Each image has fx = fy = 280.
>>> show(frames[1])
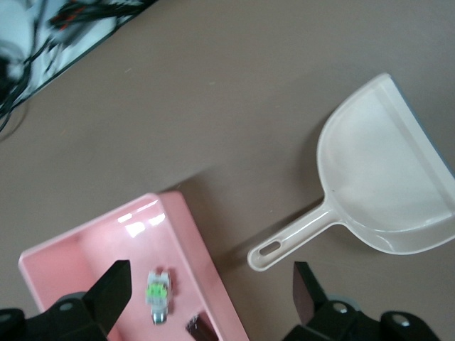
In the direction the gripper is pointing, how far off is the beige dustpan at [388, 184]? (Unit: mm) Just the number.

232

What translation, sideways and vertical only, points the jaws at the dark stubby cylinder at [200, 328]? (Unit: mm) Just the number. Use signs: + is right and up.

(-37, -211)

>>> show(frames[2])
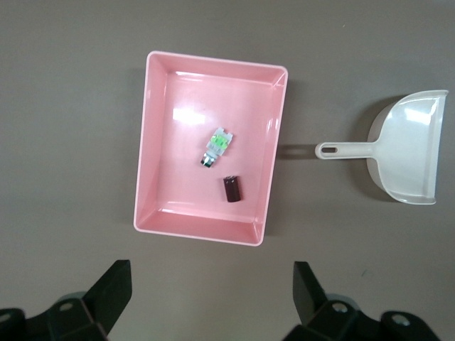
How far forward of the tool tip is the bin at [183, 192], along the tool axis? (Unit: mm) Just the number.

432

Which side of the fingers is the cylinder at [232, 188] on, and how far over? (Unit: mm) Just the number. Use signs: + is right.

15

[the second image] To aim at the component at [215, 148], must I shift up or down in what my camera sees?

up

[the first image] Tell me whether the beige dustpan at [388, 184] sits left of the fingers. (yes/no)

no

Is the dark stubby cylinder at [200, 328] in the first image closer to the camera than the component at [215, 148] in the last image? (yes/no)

yes

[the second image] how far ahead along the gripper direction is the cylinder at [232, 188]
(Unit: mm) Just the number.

412

